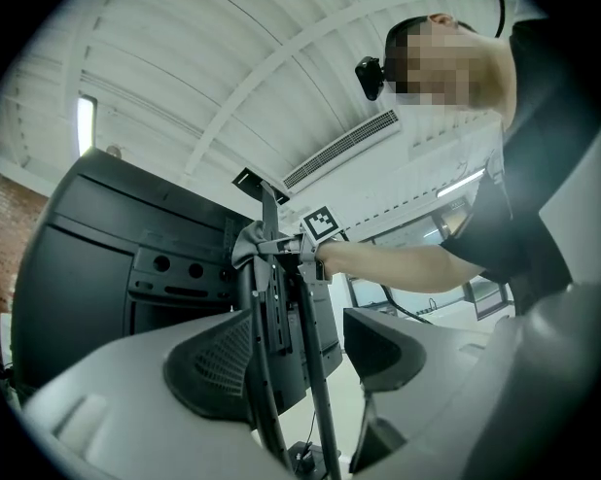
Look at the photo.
Prompt: Compute the depth of the spot at pixel 212,353 in camera coordinates.
Response: Approx. 0.05 meters

Prompt: Who's farther from the camera here, the spot at pixel 343,145 or the spot at pixel 414,235?
Response: The spot at pixel 414,235

Prompt: If I drew a straight line from the spot at pixel 406,186 to the spot at pixel 343,145, how long would it be?
Response: Approx. 1.96 meters

Prompt: Depth estimate for the spot at pixel 307,232, please.
Response: Approx. 0.28 meters

Prompt: distance from camera to the spot at pixel 406,186?
Response: Approx. 2.42 meters

Prompt: Please tell me the depth of the spot at pixel 363,155 as seen from the camera.
Response: Approx. 1.39 meters

Prompt: Let me know the depth of the spot at pixel 178,274.
Response: Approx. 0.22 meters

